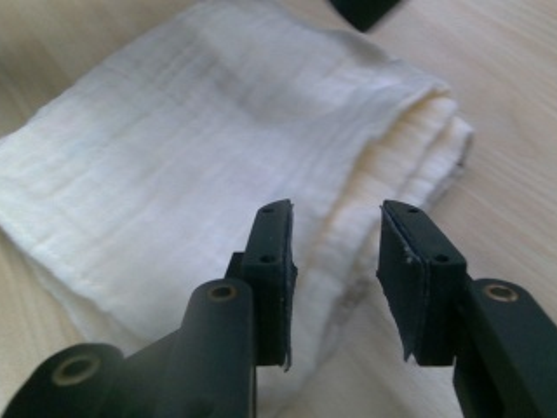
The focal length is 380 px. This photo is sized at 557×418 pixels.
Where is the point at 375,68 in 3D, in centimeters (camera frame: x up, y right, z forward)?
(5.5, 3.8, 14.6)

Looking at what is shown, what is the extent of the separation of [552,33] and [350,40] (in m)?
0.106

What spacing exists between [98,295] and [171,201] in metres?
0.036

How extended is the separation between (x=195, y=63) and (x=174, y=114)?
0.080 feet

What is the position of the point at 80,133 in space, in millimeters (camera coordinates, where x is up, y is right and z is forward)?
(27, -70, 139)

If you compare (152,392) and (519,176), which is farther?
(519,176)

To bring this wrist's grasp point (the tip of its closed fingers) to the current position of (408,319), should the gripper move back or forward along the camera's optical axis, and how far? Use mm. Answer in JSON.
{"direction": "back", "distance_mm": 36}

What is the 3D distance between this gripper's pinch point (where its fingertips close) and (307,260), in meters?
0.013

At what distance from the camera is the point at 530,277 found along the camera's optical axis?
12.0 centimetres

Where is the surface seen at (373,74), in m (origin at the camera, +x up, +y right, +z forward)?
(0.052, 0.037, 0.144)

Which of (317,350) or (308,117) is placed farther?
(308,117)

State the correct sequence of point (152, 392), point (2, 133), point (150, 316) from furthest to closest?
point (2, 133), point (150, 316), point (152, 392)

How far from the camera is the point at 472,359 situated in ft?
0.203

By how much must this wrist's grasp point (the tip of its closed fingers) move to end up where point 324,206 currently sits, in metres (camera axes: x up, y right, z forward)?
(0.007, -0.002, 0.009)

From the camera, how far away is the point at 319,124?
0.448ft

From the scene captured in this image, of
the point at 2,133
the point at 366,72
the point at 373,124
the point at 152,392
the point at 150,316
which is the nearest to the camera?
the point at 152,392

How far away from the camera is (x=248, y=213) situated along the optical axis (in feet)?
0.403

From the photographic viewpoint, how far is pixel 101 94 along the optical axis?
0.147m

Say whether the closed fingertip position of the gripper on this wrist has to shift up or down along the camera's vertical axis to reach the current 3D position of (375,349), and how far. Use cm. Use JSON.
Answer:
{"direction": "down", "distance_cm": 3.7}

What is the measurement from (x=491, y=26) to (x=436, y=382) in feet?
0.559

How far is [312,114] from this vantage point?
0.140 meters

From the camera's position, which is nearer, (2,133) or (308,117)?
(308,117)

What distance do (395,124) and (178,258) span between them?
8.3 centimetres

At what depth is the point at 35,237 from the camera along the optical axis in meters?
0.120

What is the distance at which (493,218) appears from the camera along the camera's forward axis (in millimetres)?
132

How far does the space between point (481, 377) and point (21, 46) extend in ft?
0.852

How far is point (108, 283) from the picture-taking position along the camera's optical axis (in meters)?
0.115
